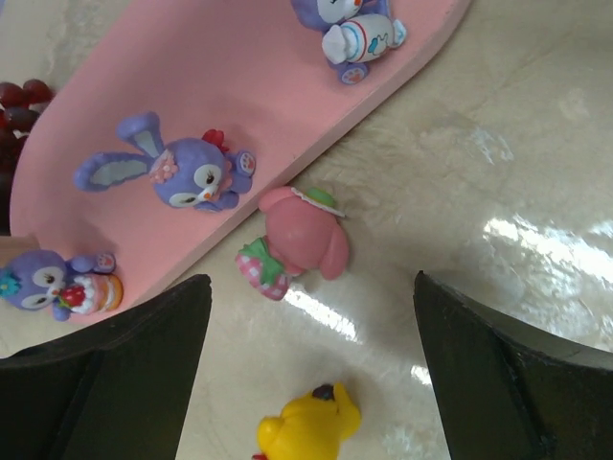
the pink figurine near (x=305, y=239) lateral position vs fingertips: Left 0.3 centimeters
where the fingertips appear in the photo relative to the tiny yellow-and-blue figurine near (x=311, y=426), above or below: Above
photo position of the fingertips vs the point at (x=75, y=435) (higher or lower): Higher
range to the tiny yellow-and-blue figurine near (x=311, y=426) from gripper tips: 7.2 centimeters
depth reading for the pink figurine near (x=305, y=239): 19.0 centimeters
